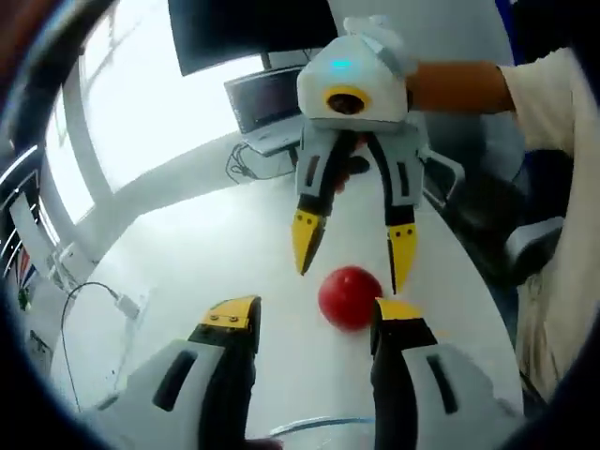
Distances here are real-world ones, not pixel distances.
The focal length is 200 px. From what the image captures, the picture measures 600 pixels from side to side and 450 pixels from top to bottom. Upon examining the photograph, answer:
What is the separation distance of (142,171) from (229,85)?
3.659 ft

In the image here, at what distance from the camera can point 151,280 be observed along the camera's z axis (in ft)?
1.094

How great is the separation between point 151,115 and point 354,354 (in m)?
1.529

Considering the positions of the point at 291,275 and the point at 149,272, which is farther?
the point at 149,272

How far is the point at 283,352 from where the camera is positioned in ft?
0.595

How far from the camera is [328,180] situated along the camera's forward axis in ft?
0.571

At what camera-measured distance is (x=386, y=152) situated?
149 mm

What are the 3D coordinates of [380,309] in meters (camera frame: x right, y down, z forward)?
(0.040, 0.051, 0.095)

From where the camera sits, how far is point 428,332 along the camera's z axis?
65 millimetres

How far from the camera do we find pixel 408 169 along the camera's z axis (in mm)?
142

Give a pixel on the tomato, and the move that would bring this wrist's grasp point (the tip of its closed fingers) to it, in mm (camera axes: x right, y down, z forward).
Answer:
(350, 298), offset (43, 28, 49)

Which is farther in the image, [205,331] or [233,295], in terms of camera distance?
[233,295]

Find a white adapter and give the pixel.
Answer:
(127, 304)

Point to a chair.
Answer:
(534,244)

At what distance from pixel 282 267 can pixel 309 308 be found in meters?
0.089

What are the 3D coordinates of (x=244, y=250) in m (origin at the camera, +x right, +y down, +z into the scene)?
(-0.119, 0.065, 0.354)

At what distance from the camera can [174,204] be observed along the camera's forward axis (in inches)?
28.74

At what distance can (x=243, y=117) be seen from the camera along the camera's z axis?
2.057 feet

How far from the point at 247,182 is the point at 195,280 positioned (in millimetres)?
460

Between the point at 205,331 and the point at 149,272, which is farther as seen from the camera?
the point at 149,272
